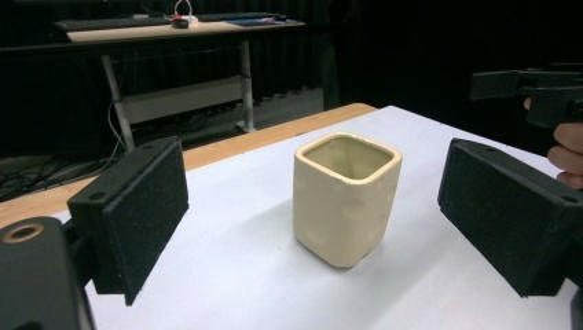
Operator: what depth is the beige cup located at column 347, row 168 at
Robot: 0.33 m
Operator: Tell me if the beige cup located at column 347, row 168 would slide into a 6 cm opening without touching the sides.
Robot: no
